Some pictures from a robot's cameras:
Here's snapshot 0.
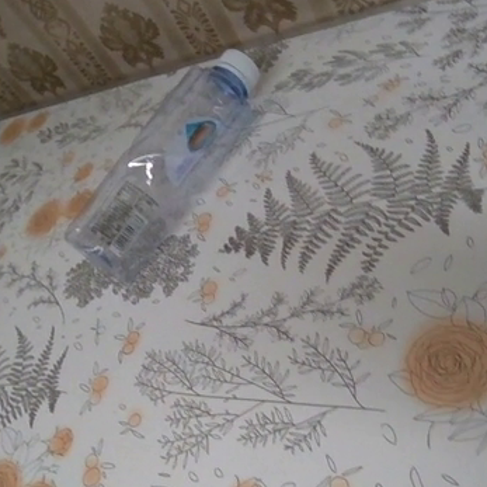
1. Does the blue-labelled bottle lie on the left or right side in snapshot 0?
Left.
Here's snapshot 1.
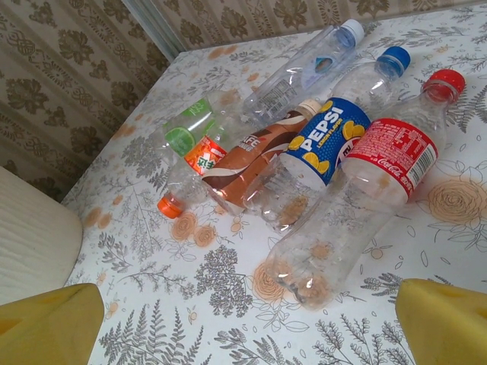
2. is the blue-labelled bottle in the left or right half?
Right.
